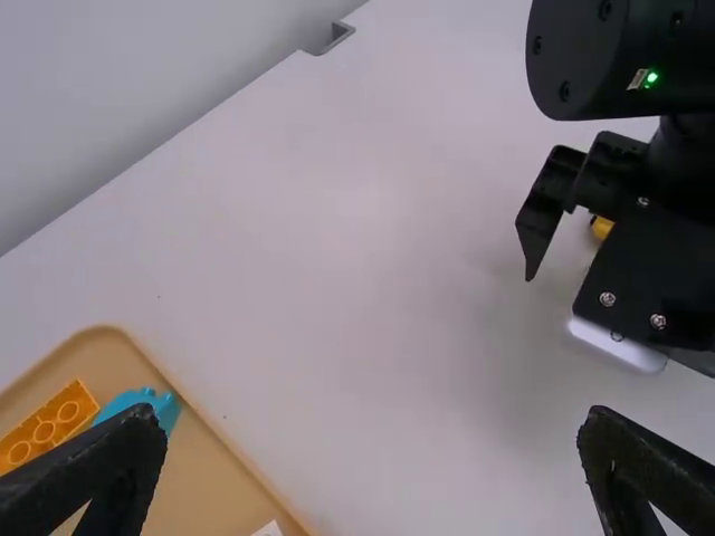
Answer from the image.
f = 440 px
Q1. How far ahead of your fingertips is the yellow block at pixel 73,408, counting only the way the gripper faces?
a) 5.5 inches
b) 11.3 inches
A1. a

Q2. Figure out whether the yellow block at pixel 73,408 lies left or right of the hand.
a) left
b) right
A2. a

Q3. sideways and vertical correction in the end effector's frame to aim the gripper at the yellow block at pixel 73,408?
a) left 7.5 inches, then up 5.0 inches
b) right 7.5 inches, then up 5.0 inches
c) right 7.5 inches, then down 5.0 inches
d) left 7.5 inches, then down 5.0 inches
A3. d

